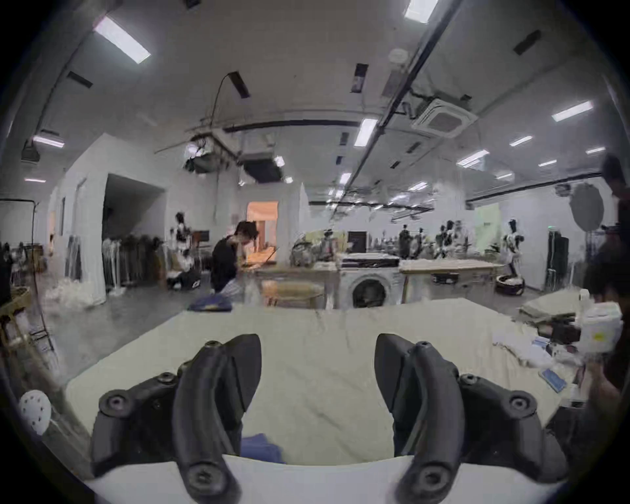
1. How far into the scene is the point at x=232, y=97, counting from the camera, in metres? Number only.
3.994
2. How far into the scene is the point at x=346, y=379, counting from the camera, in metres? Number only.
0.511
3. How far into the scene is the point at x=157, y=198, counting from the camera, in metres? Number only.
3.747
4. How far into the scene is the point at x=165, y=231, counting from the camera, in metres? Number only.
3.793
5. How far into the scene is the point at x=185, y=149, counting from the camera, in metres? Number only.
4.668
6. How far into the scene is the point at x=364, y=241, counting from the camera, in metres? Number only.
8.408
